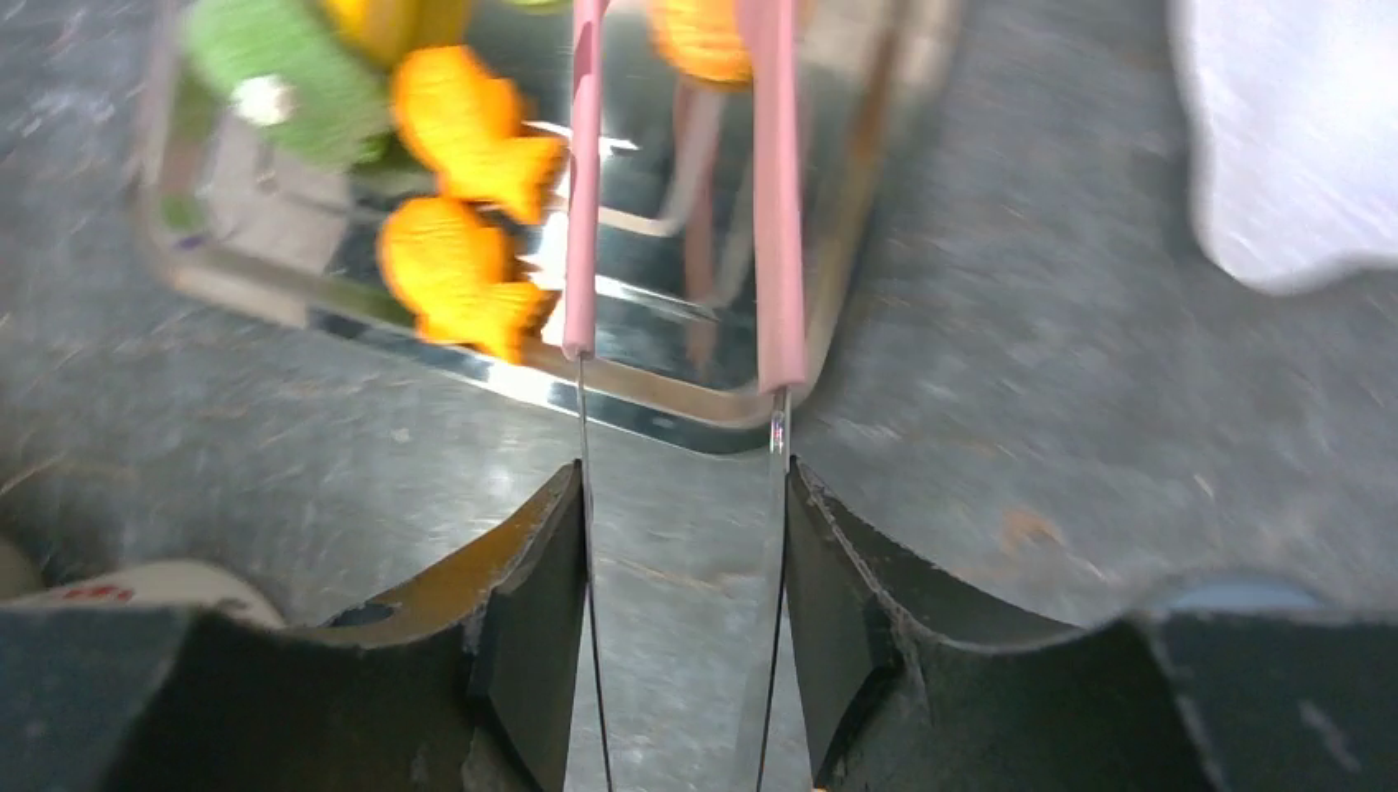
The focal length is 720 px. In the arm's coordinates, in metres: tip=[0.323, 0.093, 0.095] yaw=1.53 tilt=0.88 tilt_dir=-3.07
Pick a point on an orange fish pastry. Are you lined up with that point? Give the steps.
Orange fish pastry: pixel (459, 108)
Going straight down, the gripper lands at: (724, 446)
Error right in the image ≈ -0.082 m
Error up in the image ≈ 0.108 m
Image right, in the arm's axes = (cos(yaw), sin(yaw)) = (cos(1.53), sin(1.53)) = (0.041, 0.999)
Image up, in the arm's axes = (-sin(yaw), cos(yaw)) = (-0.999, 0.041)
Move = error right × image right + error up × image up = -0.082 × (0.041, 0.999) + 0.108 × (-0.999, 0.041) = (-0.111, -0.077) m
Target = tip + move = (0.323, 0.093) + (-0.111, -0.077) = (0.212, 0.016) m
Length of the move = √((-0.111)² + (-0.077)²) = 0.135 m
Lined up (within 0.02 m)? 0.135 ≥ 0.02, so no
